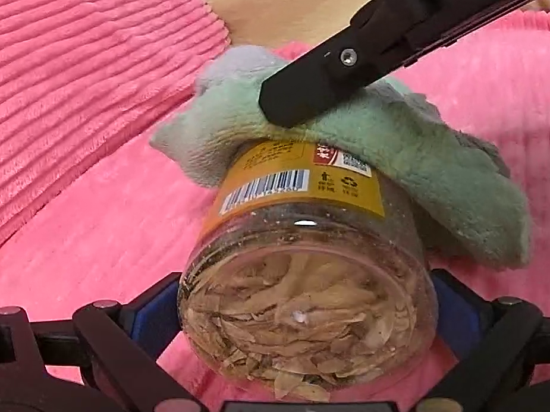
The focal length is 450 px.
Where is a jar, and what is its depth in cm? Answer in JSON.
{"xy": [307, 293], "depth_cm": 11.4}
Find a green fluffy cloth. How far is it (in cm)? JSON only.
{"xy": [456, 176], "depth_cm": 14.5}
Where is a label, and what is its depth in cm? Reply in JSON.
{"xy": [271, 173], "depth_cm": 13.4}
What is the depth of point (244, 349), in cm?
12.3
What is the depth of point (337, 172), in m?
0.134
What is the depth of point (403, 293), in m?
0.112
